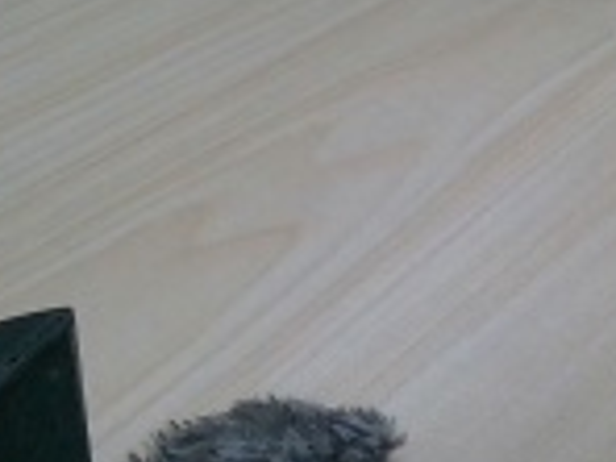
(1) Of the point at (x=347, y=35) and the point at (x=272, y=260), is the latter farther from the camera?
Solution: No.
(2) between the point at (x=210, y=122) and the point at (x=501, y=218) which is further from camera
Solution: The point at (x=210, y=122).
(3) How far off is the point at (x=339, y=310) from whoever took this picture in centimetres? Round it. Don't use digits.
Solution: Nineteen centimetres.
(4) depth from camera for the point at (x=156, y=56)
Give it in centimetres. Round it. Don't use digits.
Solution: Twenty-six centimetres.
